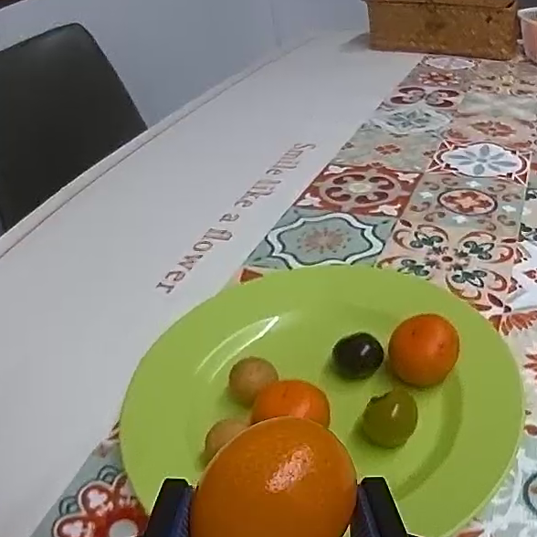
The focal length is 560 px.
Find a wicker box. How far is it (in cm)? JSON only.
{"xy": [409, 19], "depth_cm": 82.3}
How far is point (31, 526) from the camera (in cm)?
28.2
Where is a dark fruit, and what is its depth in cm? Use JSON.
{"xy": [358, 352], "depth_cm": 31.1}
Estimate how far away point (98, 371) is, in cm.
37.0
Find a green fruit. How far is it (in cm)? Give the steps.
Location: (389, 419)
Edge pixels: (363, 432), (417, 407)
Size in pixels = sqrt((417 - 363)**2 + (432 - 407)**2) = 60 px
Real size ~ 3.0 cm
Depth = focal length * real size / size in pixels = 560 * 3.0 / 60 = 28.0 cm
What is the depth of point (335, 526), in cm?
11.2
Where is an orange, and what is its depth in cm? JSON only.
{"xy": [272, 505], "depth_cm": 10.8}
